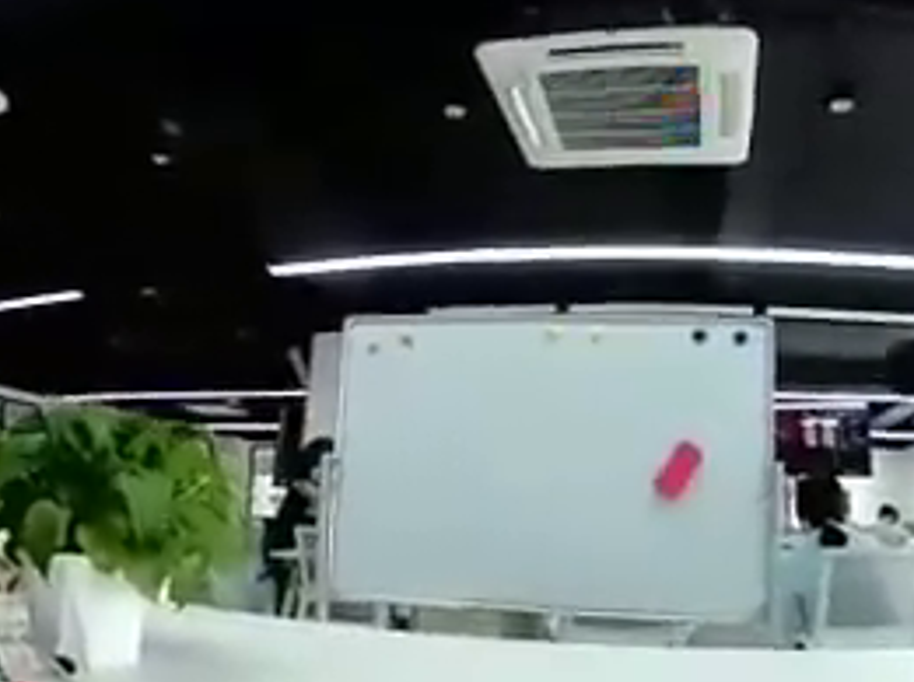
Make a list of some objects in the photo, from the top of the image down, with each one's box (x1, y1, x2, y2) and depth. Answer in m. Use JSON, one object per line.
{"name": "ceiling air conditioner", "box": [476, 28, 760, 171], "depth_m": 2.487}
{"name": "whiteboard", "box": [322, 308, 777, 623], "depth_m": 1.434}
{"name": "computer monitor", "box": [774, 406, 872, 476], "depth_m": 3.334}

